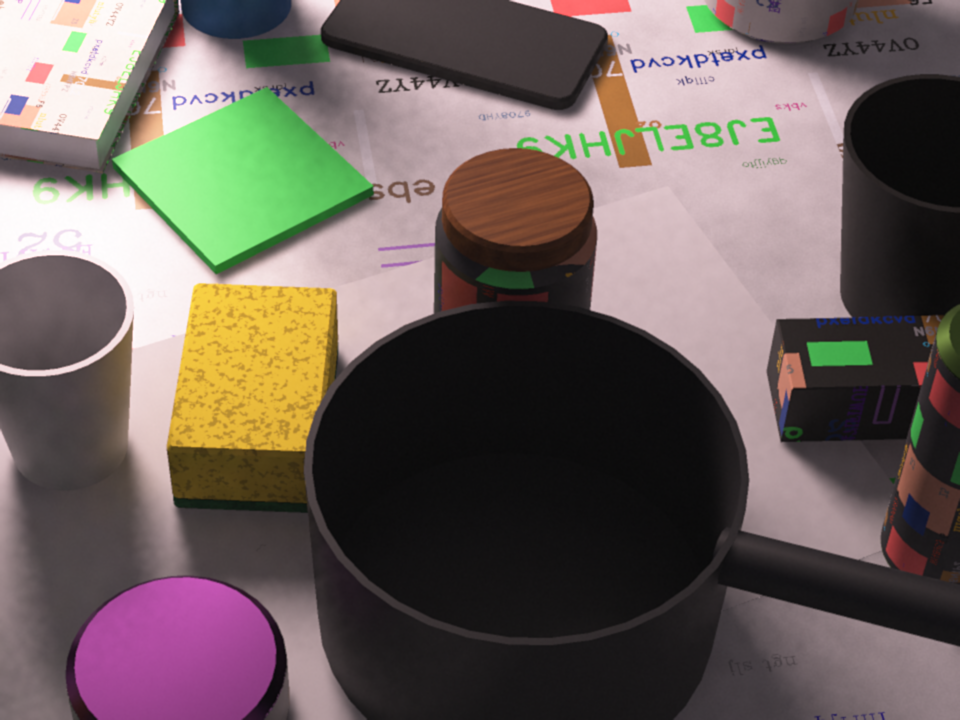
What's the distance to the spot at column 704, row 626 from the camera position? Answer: about 79.2 cm
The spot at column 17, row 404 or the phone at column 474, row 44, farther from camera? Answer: the phone at column 474, row 44
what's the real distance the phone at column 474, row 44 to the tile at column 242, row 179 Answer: about 15.6 cm
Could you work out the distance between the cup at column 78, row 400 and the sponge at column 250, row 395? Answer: about 7.6 cm
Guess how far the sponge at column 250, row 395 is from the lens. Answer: about 88.6 cm
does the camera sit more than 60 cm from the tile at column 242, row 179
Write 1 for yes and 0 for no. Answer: 1
